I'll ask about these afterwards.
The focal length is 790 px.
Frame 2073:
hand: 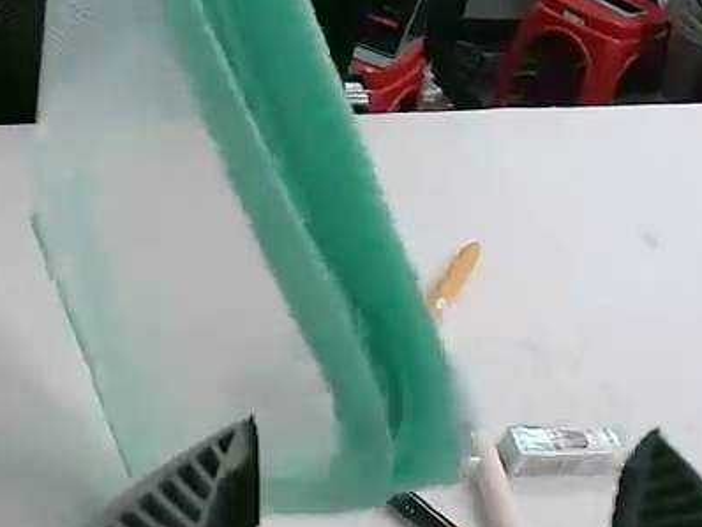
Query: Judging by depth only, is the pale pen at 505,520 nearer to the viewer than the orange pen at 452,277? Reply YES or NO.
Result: YES
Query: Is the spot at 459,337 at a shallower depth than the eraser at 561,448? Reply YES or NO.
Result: NO
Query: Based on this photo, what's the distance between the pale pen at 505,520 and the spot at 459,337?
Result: 11.6 cm
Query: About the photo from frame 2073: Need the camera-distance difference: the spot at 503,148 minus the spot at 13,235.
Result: 19.1 cm
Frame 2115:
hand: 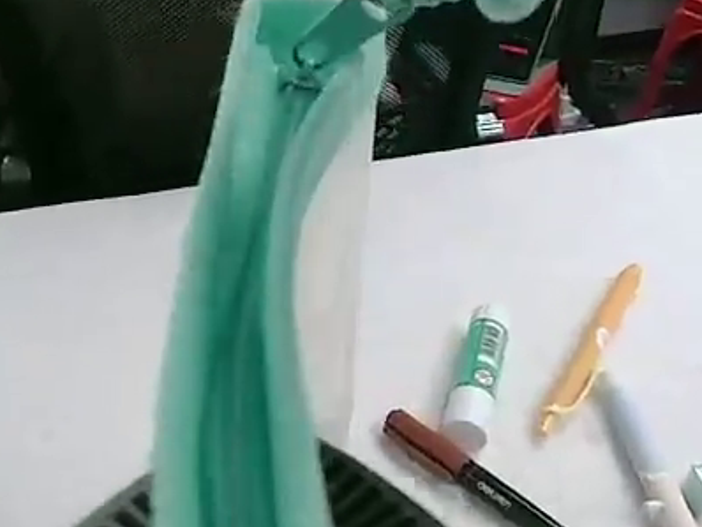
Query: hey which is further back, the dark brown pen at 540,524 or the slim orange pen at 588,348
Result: The slim orange pen
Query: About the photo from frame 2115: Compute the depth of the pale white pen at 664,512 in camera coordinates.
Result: 31.2 cm
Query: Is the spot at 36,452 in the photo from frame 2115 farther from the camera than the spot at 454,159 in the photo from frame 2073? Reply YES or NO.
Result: NO
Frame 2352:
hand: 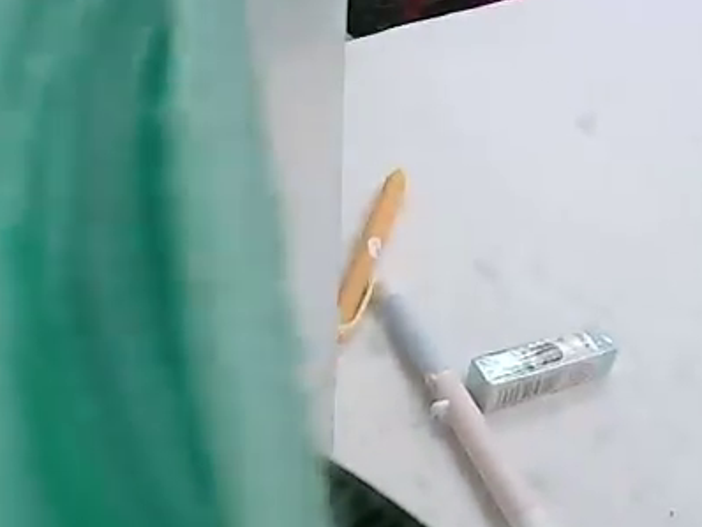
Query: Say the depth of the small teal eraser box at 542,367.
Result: 31.7 cm
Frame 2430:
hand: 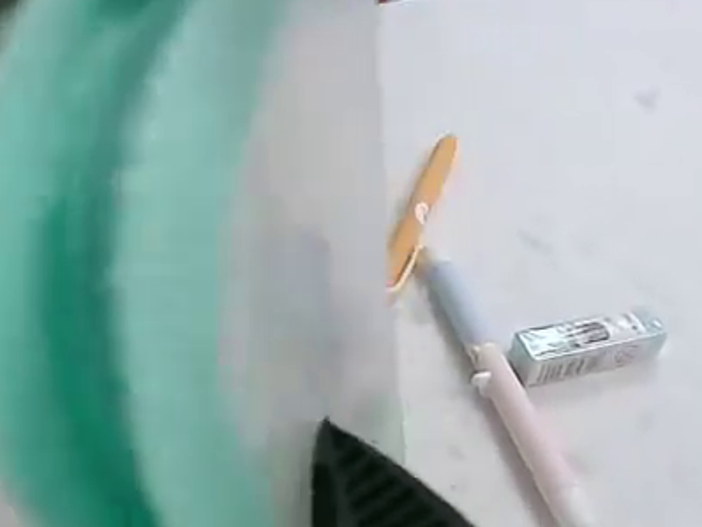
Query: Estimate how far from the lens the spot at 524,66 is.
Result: 49.5 cm
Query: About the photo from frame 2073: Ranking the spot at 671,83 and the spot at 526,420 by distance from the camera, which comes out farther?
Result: The spot at 671,83
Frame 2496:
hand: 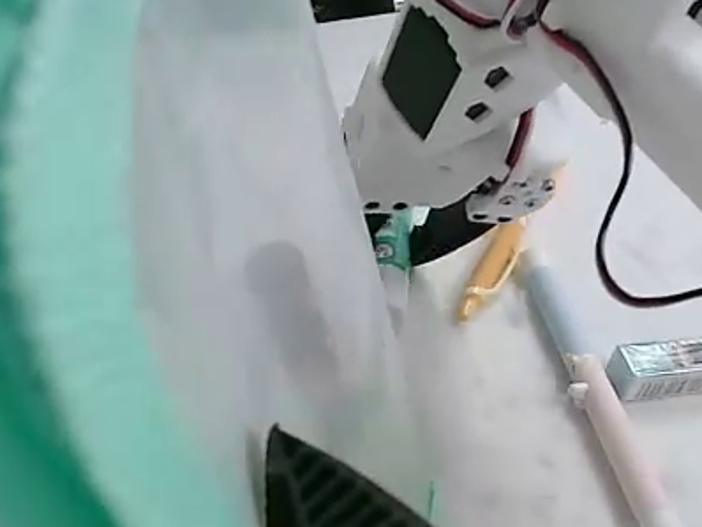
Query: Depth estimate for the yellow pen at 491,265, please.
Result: 34.5 cm
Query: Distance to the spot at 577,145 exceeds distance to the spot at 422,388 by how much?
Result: 12.4 cm
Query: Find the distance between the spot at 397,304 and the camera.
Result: 31.5 cm
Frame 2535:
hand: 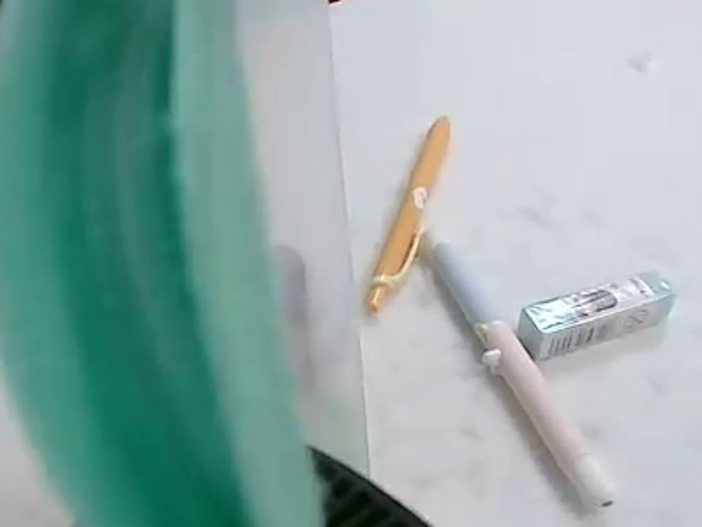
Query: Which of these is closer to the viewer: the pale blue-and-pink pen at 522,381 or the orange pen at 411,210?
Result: The pale blue-and-pink pen
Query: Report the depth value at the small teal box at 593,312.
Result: 30.9 cm
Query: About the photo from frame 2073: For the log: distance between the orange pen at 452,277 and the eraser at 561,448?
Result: 12.2 cm
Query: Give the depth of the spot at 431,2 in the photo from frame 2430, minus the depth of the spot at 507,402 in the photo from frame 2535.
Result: 25.2 cm
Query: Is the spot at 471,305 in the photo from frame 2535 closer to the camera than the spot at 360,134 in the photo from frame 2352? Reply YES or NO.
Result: YES
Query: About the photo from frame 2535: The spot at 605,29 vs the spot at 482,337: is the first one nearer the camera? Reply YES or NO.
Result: NO
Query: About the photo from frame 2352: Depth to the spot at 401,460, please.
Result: 29.4 cm
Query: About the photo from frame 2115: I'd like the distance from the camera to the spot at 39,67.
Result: 65.6 cm
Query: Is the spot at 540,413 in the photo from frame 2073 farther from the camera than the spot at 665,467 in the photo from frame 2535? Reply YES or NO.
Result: YES
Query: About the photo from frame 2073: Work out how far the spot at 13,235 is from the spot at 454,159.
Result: 30.1 cm
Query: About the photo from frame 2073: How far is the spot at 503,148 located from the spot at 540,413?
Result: 25.8 cm
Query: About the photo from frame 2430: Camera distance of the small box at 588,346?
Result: 31.1 cm
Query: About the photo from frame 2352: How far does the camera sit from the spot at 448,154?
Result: 46.1 cm
